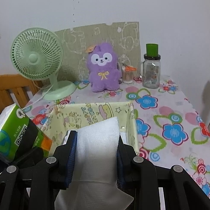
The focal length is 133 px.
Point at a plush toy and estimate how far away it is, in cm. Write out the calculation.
Pixel: (104, 68)
Opposite edges: (88, 69), (117, 65)
Size in the image = √((117 − 88)² + (69 − 65)²) = 29 px
Real size ≈ 12.6 cm
Depth = focal length × real size / size in the image = 133 × 12.6 / 29 = 57.8 cm
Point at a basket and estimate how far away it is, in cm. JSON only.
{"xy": [91, 112], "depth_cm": 32.9}
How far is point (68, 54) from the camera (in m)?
0.64
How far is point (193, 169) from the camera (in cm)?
20.8
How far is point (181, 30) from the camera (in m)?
0.48
